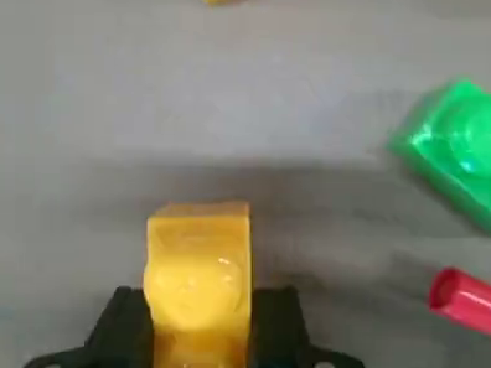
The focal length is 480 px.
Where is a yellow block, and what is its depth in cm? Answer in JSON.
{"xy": [199, 270], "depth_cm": 12.2}
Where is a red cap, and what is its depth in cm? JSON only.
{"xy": [460, 296], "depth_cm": 15.0}
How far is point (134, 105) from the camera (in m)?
0.213
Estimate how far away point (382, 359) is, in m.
0.207
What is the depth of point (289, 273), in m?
0.209
